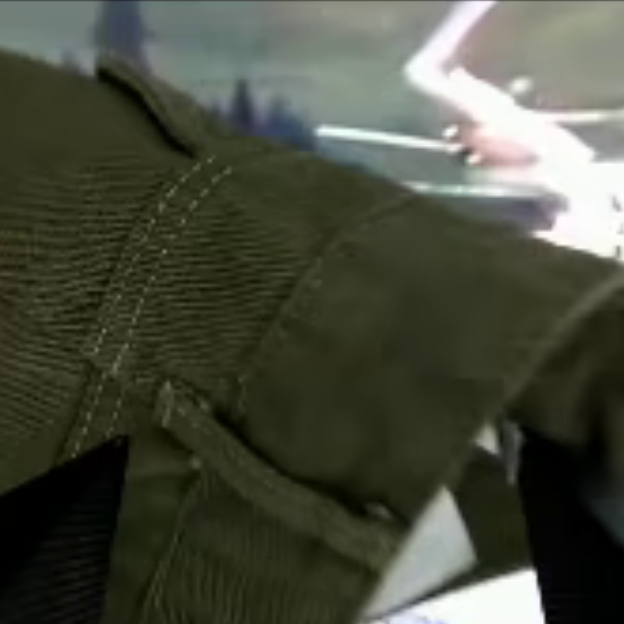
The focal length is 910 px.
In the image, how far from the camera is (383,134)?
0.786ft

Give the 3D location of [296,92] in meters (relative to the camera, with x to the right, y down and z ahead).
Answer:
(-0.004, -0.058, 0.243)

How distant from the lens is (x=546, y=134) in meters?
0.233

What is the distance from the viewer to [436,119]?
23.7cm

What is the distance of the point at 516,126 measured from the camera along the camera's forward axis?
0.768 feet

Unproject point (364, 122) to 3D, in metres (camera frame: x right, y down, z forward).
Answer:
(0.014, -0.050, 0.241)

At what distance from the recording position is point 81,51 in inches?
9.97

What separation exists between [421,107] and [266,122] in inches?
1.64

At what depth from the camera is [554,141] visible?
233mm

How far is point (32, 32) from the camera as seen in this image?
10.06 inches

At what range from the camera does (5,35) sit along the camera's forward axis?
0.844ft

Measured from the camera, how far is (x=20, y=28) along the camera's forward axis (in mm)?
256

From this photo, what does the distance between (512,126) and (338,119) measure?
1.77 inches

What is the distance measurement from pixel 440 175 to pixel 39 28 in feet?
0.392

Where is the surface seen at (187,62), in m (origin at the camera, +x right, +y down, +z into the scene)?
(-0.034, -0.068, 0.248)
